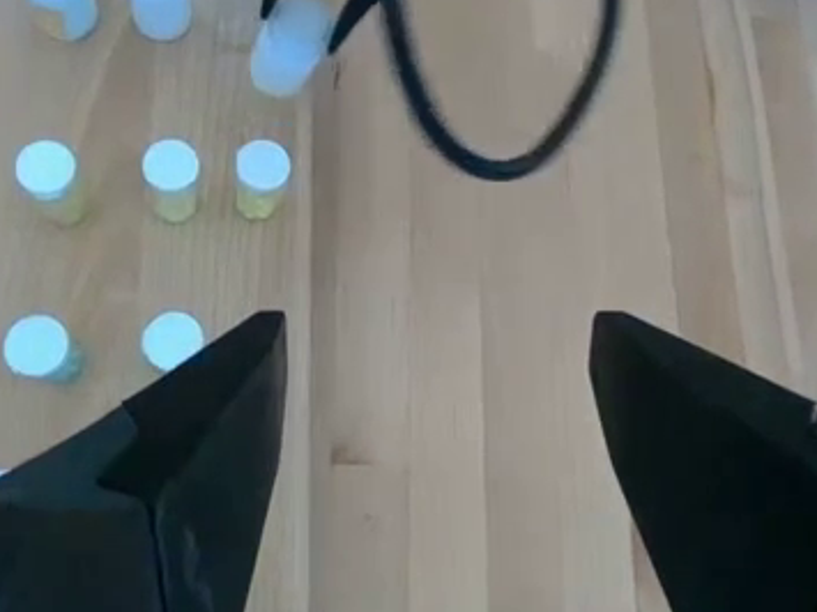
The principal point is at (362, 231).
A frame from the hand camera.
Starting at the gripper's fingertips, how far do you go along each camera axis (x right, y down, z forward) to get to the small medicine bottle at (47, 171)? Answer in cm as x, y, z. [-15.5, -4.4, 23.6]
